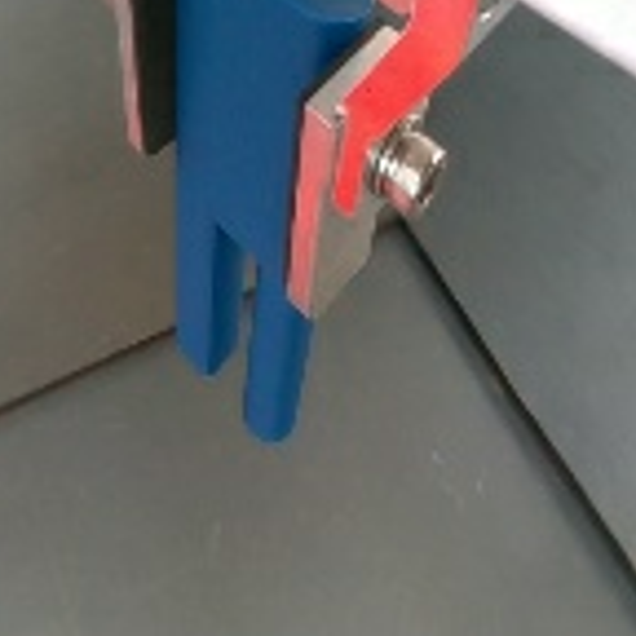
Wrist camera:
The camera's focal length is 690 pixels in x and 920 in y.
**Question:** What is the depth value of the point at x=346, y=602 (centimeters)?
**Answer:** 33.3 cm

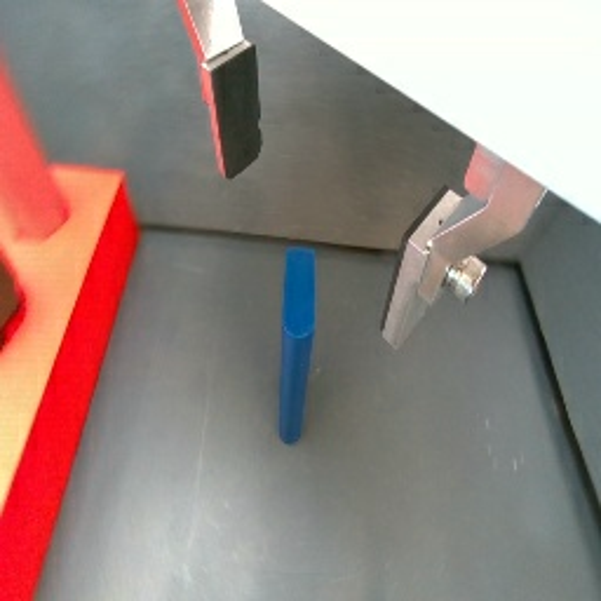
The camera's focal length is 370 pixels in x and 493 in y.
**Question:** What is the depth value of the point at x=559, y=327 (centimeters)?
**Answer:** 27.3 cm

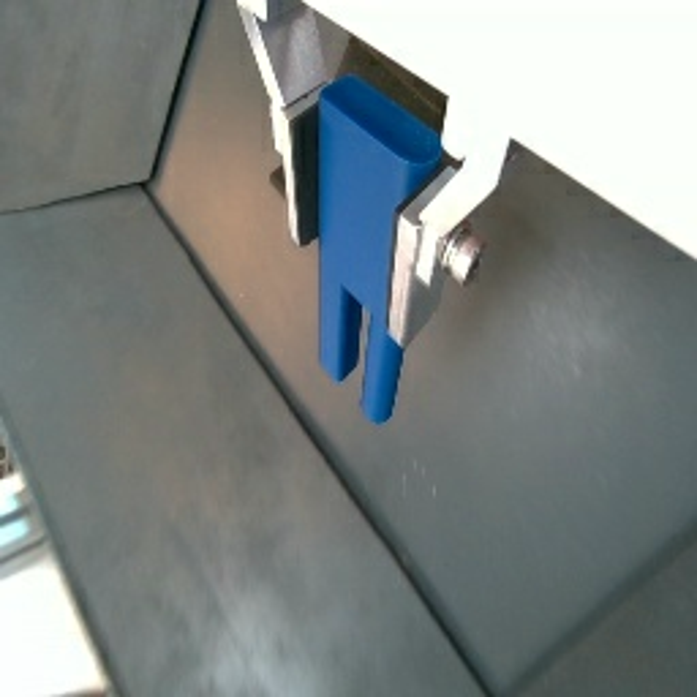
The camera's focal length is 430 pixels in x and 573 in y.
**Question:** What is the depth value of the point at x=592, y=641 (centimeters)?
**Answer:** 26.2 cm

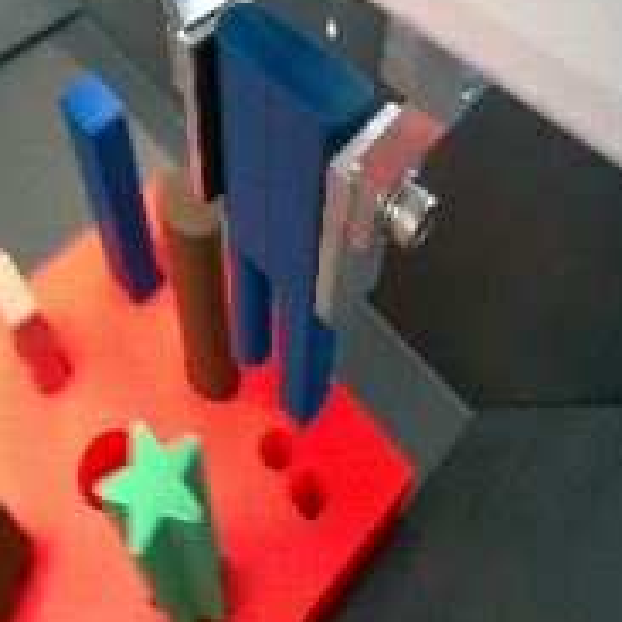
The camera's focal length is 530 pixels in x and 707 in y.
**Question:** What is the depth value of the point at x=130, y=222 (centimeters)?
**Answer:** 28.2 cm

